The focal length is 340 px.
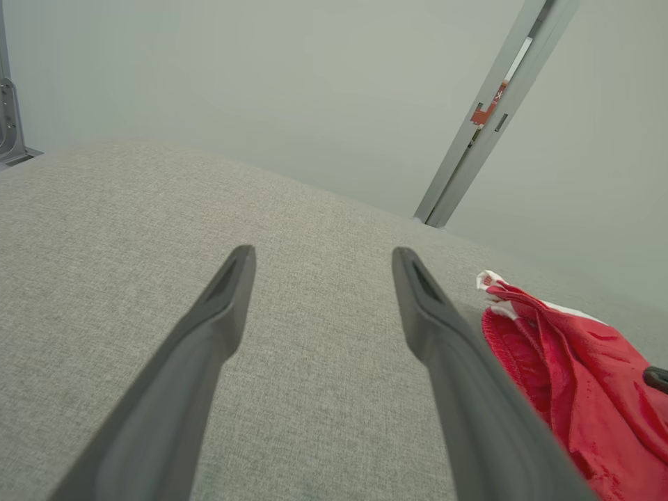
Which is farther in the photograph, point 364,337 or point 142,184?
point 142,184

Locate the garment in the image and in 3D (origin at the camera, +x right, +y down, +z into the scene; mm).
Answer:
(563,376), at (138, 76, 210)

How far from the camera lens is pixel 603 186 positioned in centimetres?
68.5

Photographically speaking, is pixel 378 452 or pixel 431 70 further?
pixel 431 70

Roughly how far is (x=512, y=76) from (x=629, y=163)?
0.958ft

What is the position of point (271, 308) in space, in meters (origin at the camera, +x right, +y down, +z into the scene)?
(-0.045, 0.042, 0.242)

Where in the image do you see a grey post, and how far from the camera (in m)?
(499, 114), 0.635 m

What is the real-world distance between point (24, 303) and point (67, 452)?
0.325 ft

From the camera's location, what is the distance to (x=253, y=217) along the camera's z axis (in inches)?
12.80

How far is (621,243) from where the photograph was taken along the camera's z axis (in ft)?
2.451

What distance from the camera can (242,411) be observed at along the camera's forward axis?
184 millimetres

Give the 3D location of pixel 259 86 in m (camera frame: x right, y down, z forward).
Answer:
(-0.146, -0.326, 0.649)

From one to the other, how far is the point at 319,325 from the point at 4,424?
6.98 inches

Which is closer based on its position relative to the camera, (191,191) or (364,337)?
(364,337)

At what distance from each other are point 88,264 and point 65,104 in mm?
740

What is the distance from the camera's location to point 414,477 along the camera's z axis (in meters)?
0.186

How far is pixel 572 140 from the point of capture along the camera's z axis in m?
0.645

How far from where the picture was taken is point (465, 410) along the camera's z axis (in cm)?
6.5

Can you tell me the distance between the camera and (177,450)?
58 mm
